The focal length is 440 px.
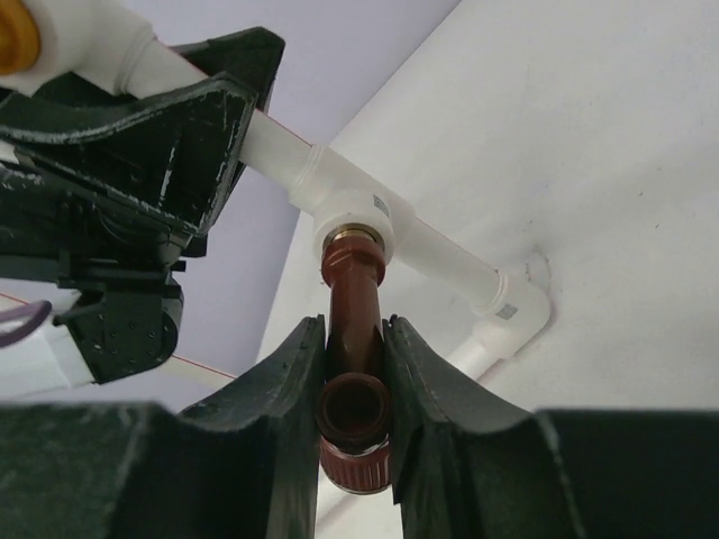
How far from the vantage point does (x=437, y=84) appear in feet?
1.872

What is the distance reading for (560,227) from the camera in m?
0.299

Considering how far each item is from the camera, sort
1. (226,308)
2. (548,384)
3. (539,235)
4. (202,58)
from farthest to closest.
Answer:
(226,308), (539,235), (548,384), (202,58)

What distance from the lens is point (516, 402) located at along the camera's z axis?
27.1cm

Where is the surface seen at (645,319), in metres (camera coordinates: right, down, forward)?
(0.155, 0.028, 0.225)

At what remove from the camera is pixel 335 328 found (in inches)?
5.43

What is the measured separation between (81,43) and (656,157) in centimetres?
29.8

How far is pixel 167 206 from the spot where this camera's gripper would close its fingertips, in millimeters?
108

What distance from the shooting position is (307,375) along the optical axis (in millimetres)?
93

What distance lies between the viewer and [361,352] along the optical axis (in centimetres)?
12.6

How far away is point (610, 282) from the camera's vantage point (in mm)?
251

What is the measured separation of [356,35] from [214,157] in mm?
618

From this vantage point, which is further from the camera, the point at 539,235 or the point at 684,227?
the point at 539,235

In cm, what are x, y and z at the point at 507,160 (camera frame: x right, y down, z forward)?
(13.5, -9.4, 37.9)

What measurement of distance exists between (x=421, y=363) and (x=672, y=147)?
249mm

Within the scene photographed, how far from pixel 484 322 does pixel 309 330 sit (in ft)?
0.607

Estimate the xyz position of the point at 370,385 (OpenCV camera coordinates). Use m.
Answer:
(0.004, 0.031, 0.114)

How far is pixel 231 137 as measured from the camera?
181mm

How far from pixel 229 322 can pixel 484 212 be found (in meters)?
0.644

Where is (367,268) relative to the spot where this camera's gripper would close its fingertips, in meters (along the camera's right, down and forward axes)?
(0.007, -0.017, 0.013)

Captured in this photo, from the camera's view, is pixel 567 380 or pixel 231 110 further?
pixel 567 380

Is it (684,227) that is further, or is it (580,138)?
(580,138)

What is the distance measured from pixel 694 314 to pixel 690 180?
0.258ft

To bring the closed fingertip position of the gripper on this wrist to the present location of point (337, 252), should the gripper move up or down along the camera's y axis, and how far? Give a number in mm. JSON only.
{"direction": "up", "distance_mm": 23}

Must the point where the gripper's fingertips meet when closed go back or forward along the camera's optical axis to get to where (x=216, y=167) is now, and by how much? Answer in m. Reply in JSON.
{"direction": "forward", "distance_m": 0.041}

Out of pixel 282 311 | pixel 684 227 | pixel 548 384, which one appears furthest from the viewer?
pixel 282 311

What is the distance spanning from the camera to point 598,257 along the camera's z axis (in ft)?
0.868
